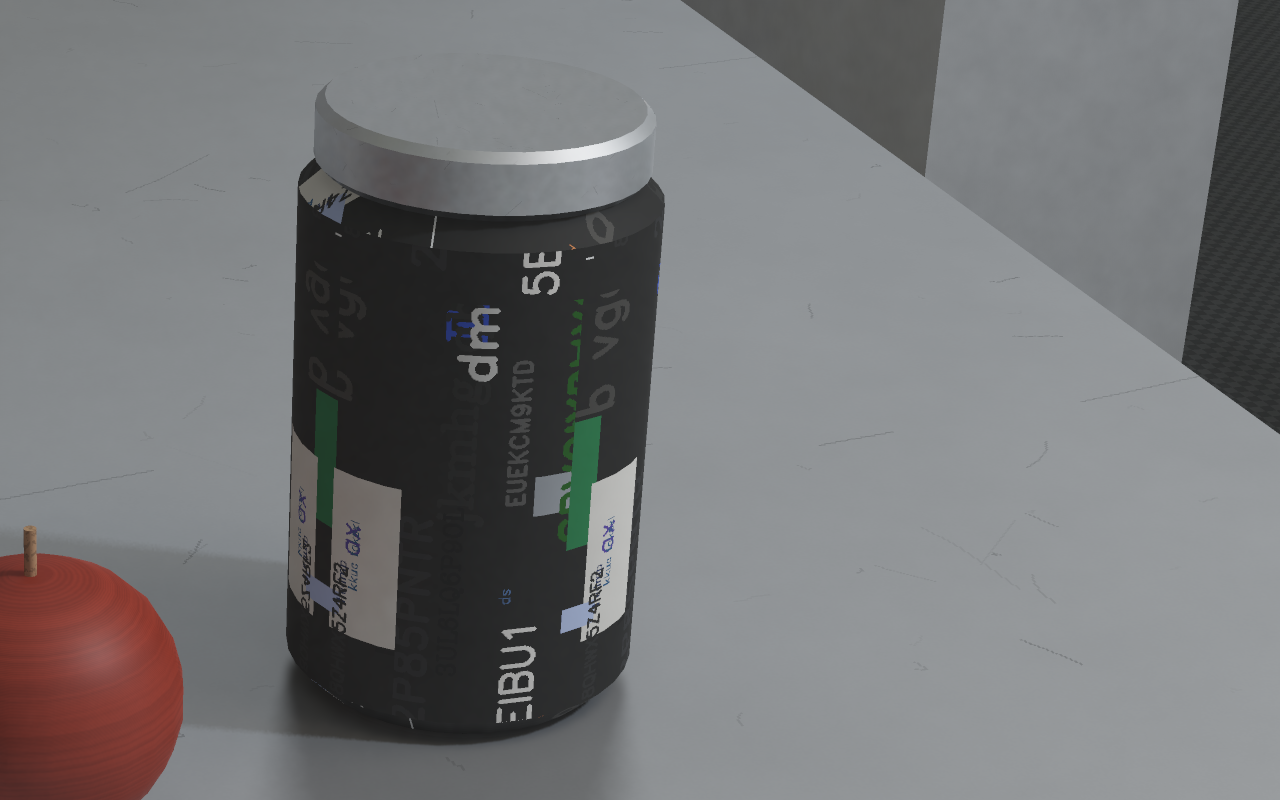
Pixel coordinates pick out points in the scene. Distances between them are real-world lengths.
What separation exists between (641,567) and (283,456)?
0.357 ft

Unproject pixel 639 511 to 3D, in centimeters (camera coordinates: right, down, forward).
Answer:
(0.0, 2.5, 64.9)

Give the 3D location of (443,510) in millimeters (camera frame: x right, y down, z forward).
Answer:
(-42, 23, 610)

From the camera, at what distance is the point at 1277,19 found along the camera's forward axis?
4838mm

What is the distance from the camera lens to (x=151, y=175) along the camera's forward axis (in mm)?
963

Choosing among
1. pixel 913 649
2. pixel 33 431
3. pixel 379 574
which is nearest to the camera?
pixel 379 574

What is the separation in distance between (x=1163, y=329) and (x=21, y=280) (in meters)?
2.151

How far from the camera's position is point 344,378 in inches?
23.98

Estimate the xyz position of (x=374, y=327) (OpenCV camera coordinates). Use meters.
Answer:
(-0.055, -0.015, 0.600)

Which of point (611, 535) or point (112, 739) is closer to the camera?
point (112, 739)

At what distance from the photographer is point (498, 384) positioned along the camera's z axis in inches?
23.61

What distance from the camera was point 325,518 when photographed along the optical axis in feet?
2.052

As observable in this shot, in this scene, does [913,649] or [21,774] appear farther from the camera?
[913,649]

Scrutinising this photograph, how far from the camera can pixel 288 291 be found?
2.873ft

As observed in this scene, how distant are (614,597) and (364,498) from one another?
0.064 m

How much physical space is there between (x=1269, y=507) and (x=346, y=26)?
19.44 inches

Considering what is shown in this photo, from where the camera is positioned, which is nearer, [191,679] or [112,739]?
[112,739]

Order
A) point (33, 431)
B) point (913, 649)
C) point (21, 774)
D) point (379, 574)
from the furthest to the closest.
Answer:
point (33, 431) → point (913, 649) → point (379, 574) → point (21, 774)

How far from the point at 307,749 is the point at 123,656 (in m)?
0.073

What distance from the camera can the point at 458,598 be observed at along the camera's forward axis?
2.030ft

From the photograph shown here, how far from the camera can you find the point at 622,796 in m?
0.619

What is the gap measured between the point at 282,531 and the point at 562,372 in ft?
0.483

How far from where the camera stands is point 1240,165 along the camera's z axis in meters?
4.085
